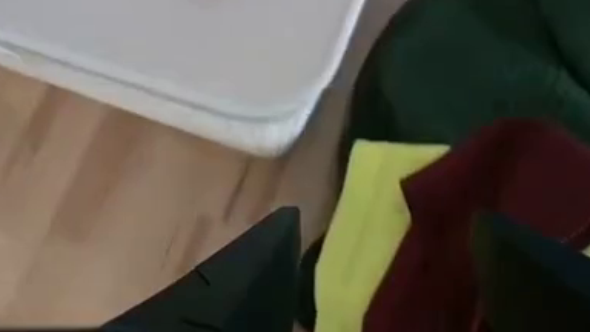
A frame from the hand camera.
viewer distance to the point at (x=26, y=13): 36.9 centimetres
the point at (x=109, y=6) z distance from camera: 36.7 centimetres
nearest pick (the point at (x=53, y=312), the point at (x=455, y=269)): The point at (x=455, y=269)
the point at (x=312, y=197) z distance from camera: 35.3 centimetres
farther object (the point at (x=461, y=317) | the point at (x=198, y=257)): The point at (x=198, y=257)
the point at (x=109, y=6) → the point at (x=461, y=317) length: 31.4 centimetres
Euclidean distance the point at (x=26, y=13) to the point at (x=53, y=312): 21.0 centimetres
